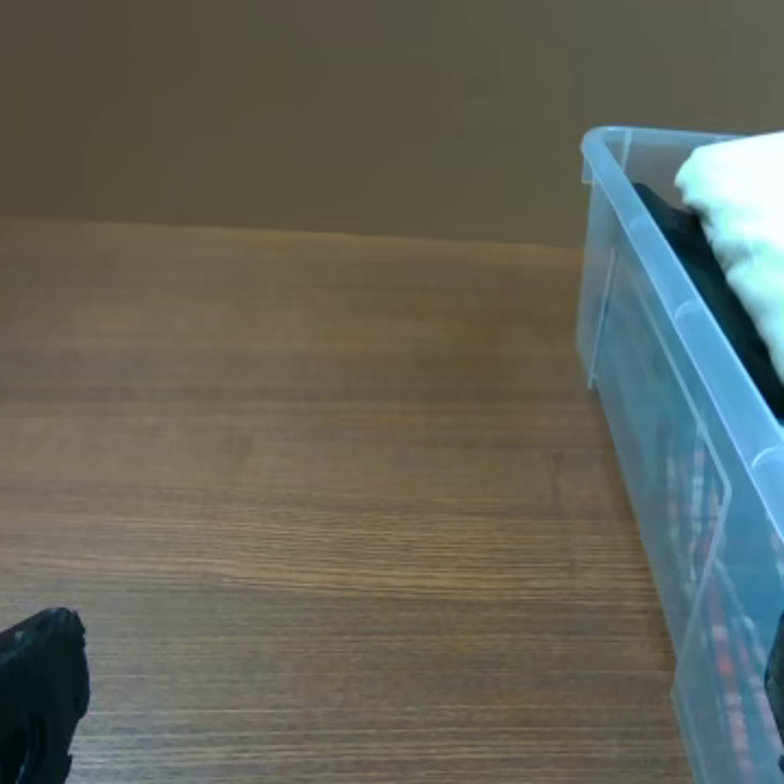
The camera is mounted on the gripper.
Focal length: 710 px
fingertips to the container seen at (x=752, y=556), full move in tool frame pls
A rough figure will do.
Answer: 96 mm to the right, 65 mm down and 98 mm forward
